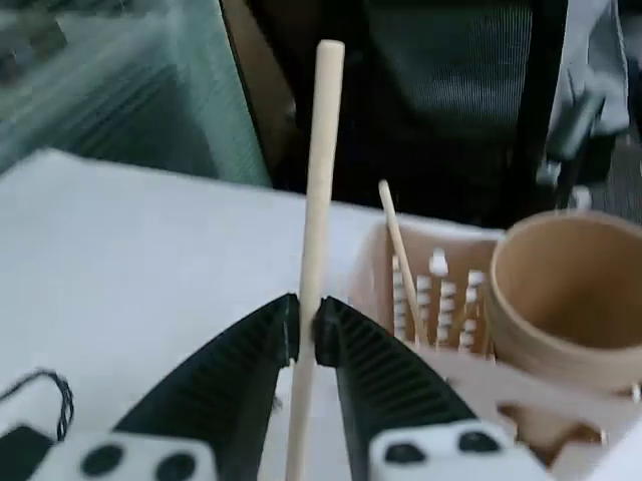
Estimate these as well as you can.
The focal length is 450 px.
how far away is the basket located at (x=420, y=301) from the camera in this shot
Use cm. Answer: 29.7
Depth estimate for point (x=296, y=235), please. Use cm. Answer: 52.9
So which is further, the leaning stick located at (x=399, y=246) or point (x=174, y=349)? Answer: point (x=174, y=349)
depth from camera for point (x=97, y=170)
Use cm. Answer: 68.1
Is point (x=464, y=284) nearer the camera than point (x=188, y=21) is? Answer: yes
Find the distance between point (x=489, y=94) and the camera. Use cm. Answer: 59.6
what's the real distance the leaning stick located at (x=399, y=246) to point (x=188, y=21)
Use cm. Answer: 81.3
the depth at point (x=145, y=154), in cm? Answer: 90.7
